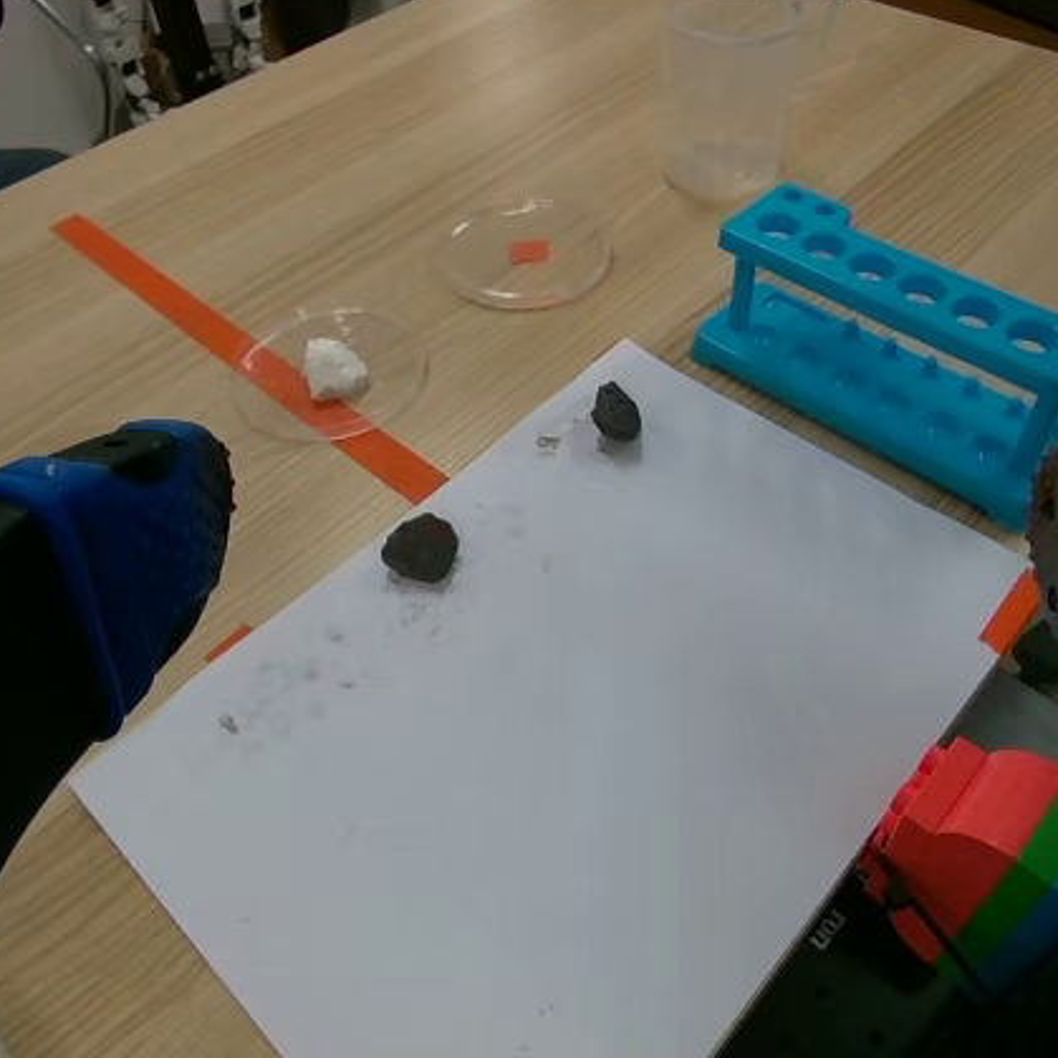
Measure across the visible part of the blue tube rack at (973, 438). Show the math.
True span ≈ 7.5 cm
Edge pixels: (846, 434), (929, 264)
Span in the image = √((929 − 846)² + (434 − 264)²) = 189 px
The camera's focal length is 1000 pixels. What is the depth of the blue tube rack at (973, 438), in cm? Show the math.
Depth = focal length × true span / span in the image = 1000 × 7.5 / 189 = 39.7 cm
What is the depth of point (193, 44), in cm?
188.8
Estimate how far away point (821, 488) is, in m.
0.41
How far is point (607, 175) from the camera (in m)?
0.58
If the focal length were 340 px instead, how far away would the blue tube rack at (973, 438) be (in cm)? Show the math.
Depth = focal length × true span / span in the image = 340 × 7.5 / 189 = 13.5 cm
